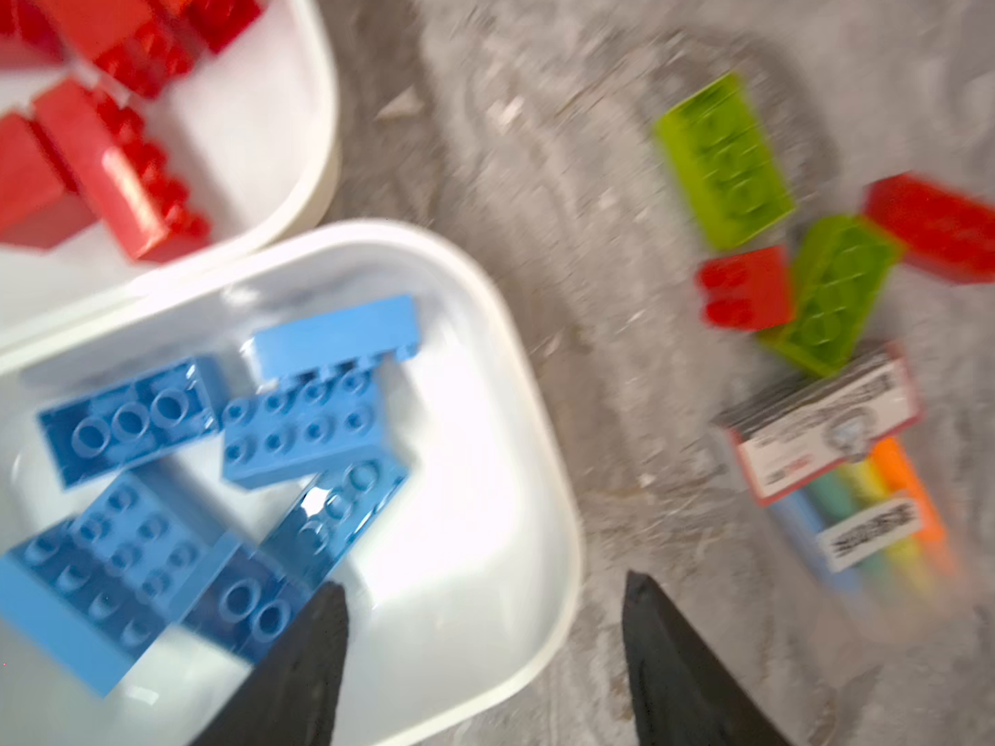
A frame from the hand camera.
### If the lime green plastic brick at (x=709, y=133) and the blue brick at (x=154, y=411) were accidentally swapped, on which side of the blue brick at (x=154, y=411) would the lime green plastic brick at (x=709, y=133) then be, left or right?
left

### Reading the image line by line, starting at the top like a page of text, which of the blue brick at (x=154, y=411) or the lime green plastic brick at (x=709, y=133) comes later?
the blue brick

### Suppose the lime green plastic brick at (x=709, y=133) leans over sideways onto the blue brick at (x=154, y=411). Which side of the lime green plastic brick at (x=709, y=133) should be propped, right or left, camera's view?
left

